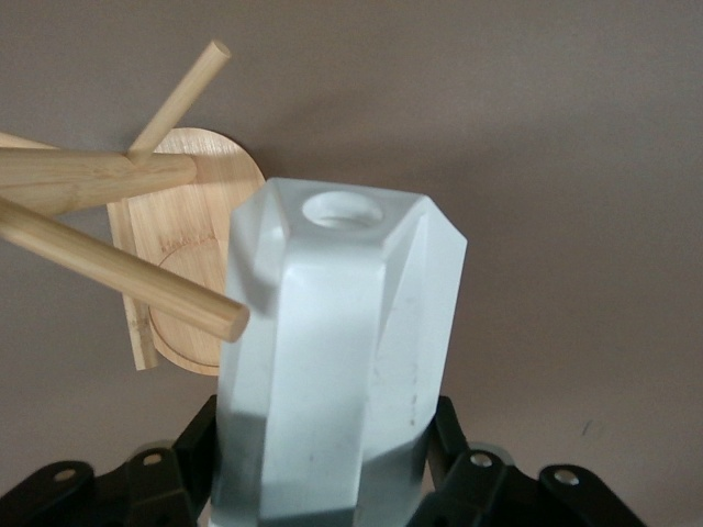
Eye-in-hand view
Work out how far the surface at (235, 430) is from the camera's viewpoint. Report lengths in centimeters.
11.4 centimeters
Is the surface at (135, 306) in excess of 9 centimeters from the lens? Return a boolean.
true
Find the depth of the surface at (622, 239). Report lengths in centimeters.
42.5 centimeters
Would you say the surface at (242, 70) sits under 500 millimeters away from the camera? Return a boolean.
true
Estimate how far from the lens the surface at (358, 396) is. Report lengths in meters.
0.102 meters
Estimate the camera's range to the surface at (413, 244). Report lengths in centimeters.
11.7 centimeters
